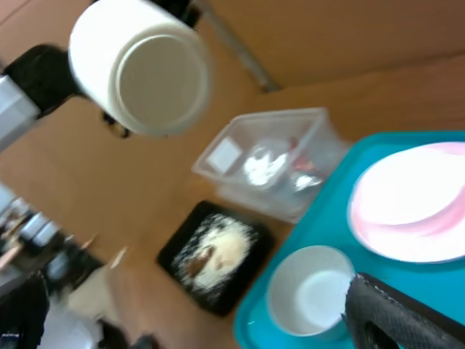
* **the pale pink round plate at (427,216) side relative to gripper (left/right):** right
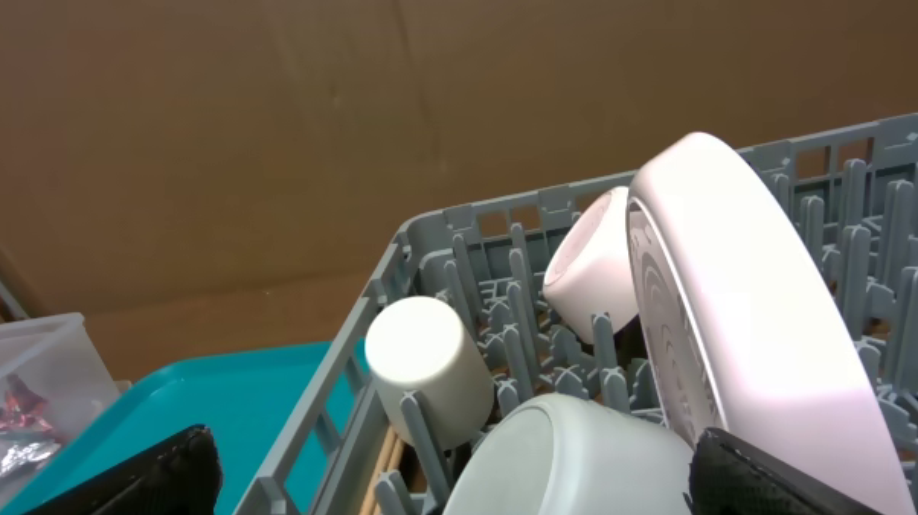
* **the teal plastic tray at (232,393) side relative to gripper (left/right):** left
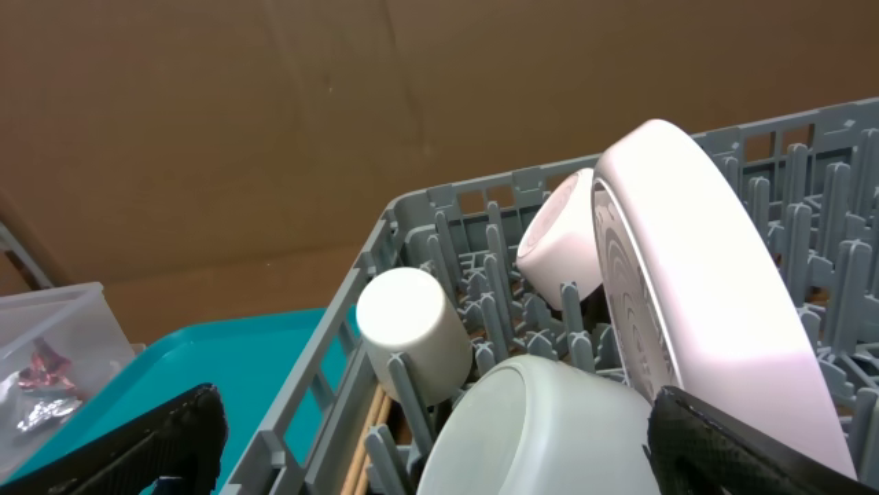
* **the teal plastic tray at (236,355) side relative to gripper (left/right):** left
